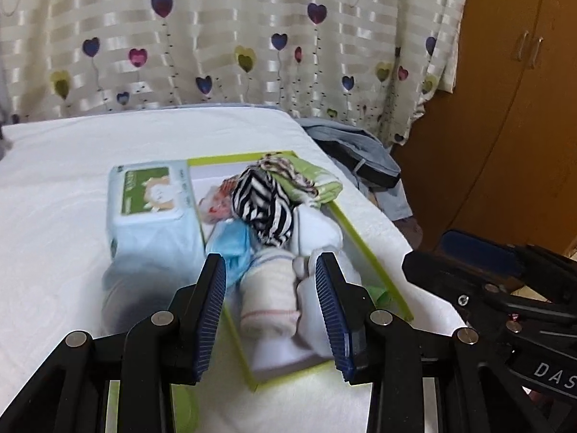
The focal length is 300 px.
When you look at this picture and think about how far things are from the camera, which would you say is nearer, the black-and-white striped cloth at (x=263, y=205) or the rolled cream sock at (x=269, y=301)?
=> The rolled cream sock.
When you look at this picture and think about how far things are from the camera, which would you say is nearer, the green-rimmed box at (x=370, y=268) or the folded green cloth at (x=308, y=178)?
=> The green-rimmed box.
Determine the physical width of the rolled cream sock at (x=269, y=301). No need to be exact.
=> 0.04 meters.
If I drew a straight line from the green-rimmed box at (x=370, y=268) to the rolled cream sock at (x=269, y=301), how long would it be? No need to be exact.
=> 0.12 meters.
